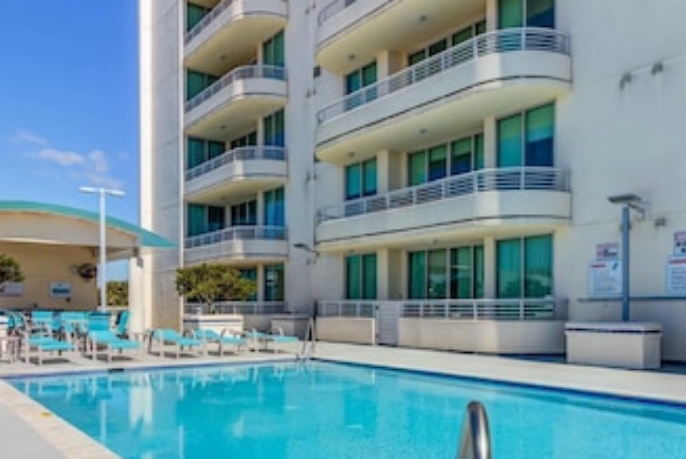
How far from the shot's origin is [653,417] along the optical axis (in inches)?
329

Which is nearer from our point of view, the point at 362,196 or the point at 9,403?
the point at 9,403

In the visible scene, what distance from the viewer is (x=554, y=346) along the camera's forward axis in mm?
15469

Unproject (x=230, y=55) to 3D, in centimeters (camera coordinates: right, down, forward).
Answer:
(-499, -774, 3132)

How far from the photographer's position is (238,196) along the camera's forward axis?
30.3m

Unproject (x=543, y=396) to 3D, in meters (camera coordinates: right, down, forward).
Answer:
(3.44, 2.86, 10.36)

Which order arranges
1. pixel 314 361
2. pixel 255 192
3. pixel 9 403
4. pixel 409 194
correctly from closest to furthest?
pixel 9 403 → pixel 314 361 → pixel 409 194 → pixel 255 192

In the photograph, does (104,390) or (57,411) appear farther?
(104,390)

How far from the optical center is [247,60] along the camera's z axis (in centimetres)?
3141

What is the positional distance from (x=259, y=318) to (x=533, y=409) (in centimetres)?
1680

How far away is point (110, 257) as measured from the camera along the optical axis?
27902 millimetres

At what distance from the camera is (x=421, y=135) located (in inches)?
794

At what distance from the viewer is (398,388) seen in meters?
12.1

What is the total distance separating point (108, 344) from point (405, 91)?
415 inches

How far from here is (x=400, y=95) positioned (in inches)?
758

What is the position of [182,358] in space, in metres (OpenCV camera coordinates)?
(-3.97, 3.28, 16.15)

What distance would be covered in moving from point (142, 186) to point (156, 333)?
19.4 m

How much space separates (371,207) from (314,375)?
878cm

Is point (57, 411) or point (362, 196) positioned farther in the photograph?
point (362, 196)

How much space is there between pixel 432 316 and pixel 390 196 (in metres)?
4.10

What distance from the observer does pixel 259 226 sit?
89.1 feet

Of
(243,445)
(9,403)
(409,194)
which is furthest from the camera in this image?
(409,194)

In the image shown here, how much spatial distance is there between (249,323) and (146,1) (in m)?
21.1
